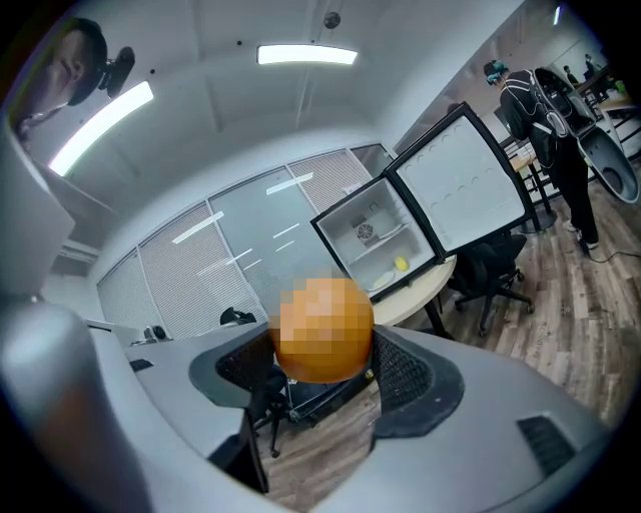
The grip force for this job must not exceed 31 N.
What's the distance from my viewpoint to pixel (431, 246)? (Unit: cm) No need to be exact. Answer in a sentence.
The depth is 59 centimetres.
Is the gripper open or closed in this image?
The gripper is partly open, with its jaws held apart on either side of an object.
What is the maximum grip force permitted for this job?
The maximum permitted grip force is 31 N.
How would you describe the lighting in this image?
The scene is brightly lit by long ceiling lights.
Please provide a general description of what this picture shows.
The picture shows a wide-angle view of an indoor workspace with wood-look flooring, two monitors on a table, office chairs, people in the room, and a gripper in the foreground with a round object between its jaws.
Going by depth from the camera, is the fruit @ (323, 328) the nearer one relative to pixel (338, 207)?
Yes.
